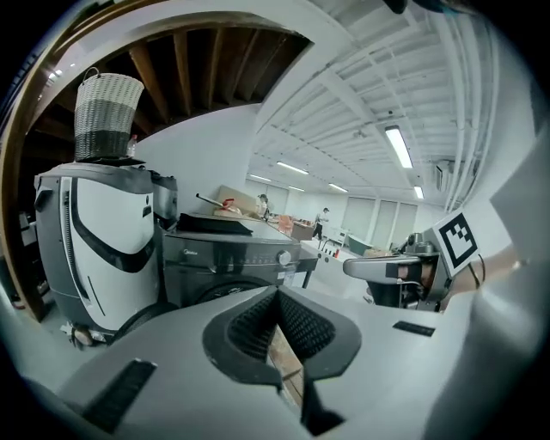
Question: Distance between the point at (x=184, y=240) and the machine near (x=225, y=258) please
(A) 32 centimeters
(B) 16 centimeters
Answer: B

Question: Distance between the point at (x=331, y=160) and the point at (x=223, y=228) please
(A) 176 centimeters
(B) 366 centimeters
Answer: B

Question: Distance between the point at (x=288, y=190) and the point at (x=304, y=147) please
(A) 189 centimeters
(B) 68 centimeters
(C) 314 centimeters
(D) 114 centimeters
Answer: C

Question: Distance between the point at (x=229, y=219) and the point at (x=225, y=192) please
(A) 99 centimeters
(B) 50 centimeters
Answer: A

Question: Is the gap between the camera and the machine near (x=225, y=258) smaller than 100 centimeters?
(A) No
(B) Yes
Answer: B

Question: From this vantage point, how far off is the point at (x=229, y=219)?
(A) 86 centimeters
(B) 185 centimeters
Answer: A

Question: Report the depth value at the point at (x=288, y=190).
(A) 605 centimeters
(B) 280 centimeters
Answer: A

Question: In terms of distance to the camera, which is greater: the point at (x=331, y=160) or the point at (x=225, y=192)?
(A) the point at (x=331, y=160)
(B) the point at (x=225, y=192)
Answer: A

